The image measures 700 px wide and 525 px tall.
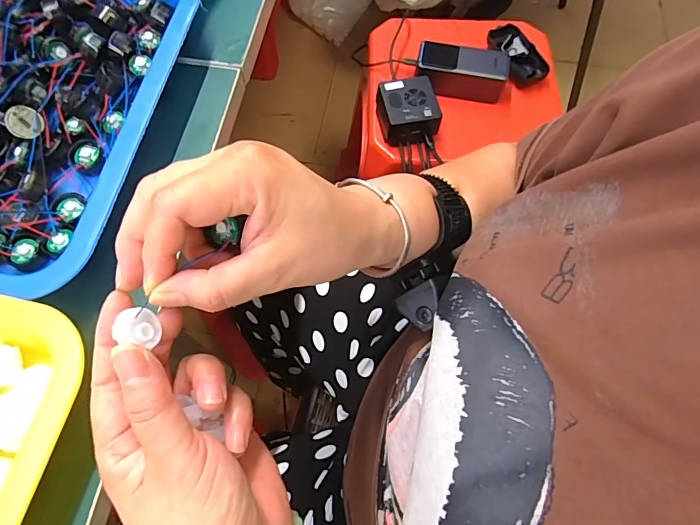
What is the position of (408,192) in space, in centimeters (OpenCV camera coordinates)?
(3.5, -4.2, 26.5)

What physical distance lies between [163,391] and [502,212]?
19.7cm

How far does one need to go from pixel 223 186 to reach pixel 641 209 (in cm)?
18.0

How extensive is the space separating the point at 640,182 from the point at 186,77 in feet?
0.98

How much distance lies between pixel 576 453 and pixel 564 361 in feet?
0.11

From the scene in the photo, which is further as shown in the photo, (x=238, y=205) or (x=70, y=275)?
(x=70, y=275)

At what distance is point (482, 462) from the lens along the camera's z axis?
179 millimetres

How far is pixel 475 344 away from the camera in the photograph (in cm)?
20.8

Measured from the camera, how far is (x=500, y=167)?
33.5cm

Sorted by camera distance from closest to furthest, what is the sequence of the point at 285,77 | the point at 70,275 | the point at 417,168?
1. the point at 70,275
2. the point at 417,168
3. the point at 285,77

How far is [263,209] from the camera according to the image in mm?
195

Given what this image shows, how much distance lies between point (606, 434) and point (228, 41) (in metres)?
0.35

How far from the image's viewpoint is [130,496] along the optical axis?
0.19 meters

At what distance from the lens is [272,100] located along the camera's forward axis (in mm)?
1231

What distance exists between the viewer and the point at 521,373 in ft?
0.64

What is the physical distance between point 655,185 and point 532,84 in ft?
1.77

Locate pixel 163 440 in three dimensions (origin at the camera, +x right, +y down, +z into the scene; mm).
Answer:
(-79, 75, 181)

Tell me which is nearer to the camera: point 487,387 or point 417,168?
point 487,387

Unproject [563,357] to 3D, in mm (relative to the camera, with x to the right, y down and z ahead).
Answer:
(88, 39, 182)

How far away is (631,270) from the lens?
0.18 metres

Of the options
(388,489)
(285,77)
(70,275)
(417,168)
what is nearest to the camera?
(70,275)

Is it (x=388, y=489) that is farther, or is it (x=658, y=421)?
(x=388, y=489)

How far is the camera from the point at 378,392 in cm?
38.1
